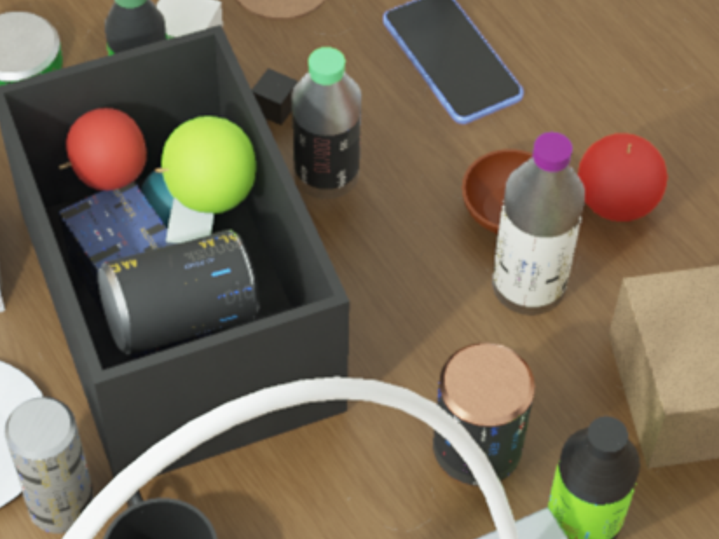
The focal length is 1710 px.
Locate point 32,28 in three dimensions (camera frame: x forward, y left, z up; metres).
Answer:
(1.617, 0.311, 0.229)

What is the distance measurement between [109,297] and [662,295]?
446 millimetres

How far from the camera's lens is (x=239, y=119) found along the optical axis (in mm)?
1446

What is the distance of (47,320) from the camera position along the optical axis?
1.48 metres

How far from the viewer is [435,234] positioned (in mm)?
1534

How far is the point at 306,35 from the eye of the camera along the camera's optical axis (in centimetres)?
166.4

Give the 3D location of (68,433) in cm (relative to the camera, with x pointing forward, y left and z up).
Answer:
(126.5, 21.5, -12.1)

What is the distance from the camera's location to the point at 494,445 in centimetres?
133.4

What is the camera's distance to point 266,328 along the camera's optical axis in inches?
50.24

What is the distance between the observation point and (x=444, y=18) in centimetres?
166.9

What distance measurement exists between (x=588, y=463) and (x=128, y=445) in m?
0.36

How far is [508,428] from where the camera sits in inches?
51.83

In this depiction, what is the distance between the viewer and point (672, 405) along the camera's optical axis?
1.33 meters

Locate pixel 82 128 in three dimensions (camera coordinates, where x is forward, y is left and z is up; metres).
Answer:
(1.419, 0.230, 0.118)
